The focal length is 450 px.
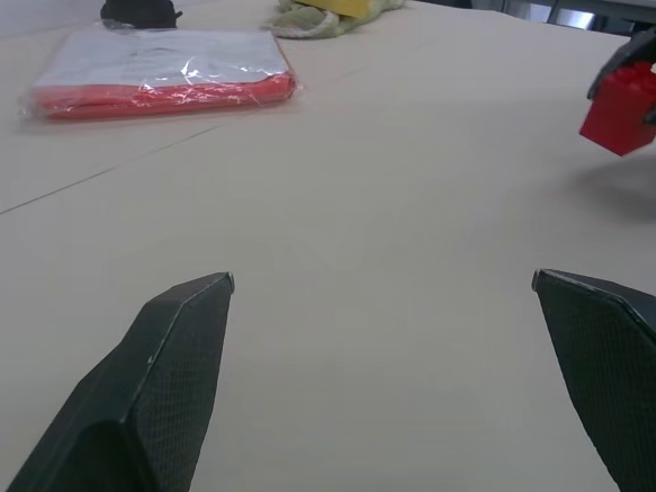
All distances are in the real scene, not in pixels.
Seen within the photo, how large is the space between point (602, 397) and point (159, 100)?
368 millimetres

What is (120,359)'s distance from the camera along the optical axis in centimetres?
6.3

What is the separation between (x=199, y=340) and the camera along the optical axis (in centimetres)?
7.9

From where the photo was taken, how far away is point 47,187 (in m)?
0.260

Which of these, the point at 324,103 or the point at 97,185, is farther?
the point at 324,103

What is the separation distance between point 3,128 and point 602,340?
0.386 meters

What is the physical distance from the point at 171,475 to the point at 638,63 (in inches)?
13.04

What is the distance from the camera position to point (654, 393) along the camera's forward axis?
6.3 centimetres

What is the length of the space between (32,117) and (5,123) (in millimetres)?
18

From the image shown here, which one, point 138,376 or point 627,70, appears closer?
point 138,376

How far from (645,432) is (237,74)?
1.253ft

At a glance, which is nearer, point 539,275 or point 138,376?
point 138,376

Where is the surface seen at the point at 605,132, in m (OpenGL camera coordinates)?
(0.177, 0.072, -0.277)

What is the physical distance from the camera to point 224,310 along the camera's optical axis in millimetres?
96

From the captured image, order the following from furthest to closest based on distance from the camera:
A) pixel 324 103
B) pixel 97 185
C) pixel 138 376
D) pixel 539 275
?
pixel 324 103 > pixel 97 185 > pixel 539 275 > pixel 138 376

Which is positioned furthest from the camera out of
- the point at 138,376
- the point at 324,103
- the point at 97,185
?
the point at 324,103

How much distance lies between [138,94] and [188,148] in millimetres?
96

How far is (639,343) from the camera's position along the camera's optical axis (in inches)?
2.61

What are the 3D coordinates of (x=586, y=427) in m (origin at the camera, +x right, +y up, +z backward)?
(0.047, -0.033, -0.078)

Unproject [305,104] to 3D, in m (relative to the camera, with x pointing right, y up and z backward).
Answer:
(-0.019, 0.120, -0.378)

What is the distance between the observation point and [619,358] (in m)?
0.071

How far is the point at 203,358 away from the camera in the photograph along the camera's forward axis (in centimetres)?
8.0

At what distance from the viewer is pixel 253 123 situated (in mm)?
342
